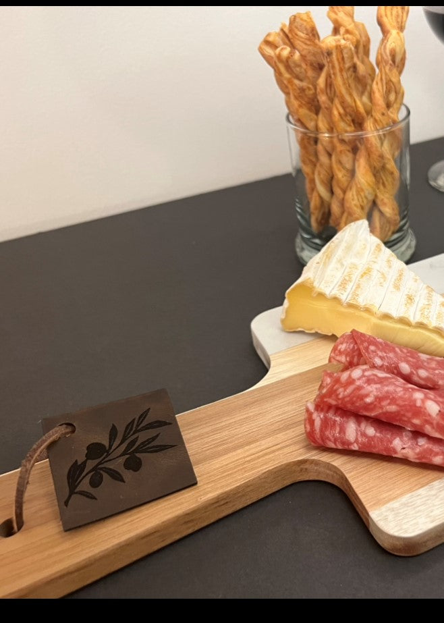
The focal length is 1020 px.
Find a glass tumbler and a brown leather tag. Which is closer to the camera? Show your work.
Glass tumbler: at (352, 184), depth ~ 63.9 cm
Brown leather tag: at (117, 458), depth ~ 53.0 cm
Compare the depths: 53.0 < 63.9
Closer to the camera: brown leather tag
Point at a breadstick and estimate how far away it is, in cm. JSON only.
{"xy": [389, 116], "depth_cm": 62.4}
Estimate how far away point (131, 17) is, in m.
0.721
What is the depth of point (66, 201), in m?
0.787
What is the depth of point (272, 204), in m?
0.791
